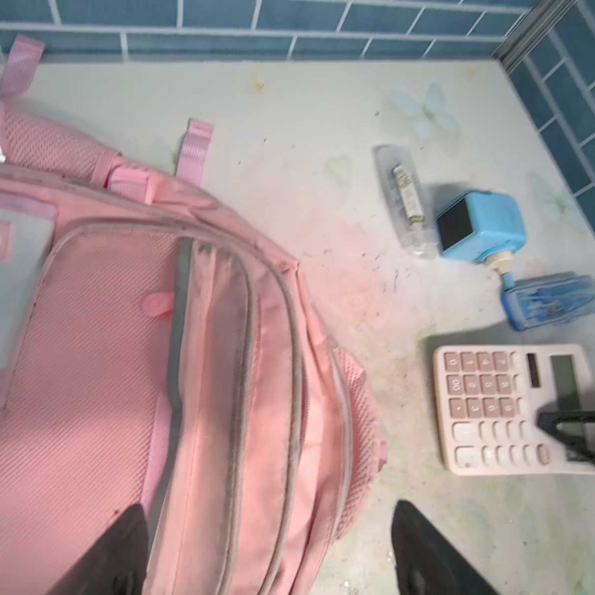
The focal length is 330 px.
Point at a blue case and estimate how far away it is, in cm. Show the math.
Location: (559, 298)
Endpoints: (548, 276), (557, 323)
Size in the image = √((557 - 548)² + (323 - 276)²) = 48 px
Real size ≈ 6.2 cm
Distance from the camera = focal length · real size / size in the image = 330 · 6.2 / 48 = 42.6 cm
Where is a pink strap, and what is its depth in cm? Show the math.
Location: (27, 50)
Endpoints: (10, 95), (31, 38)
Size in the image = √((31 - 10)² + (95 - 38)²) = 61 px
Real size ≈ 6.0 cm
Distance from the camera = focal length · real size / size in the image = 330 · 6.0 / 61 = 32.5 cm
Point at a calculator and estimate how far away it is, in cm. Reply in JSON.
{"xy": [496, 383], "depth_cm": 35.1}
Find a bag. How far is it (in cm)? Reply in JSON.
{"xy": [73, 354], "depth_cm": 22.5}
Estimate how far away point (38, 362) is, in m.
0.219
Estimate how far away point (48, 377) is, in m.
0.218
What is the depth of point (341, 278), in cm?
36.1
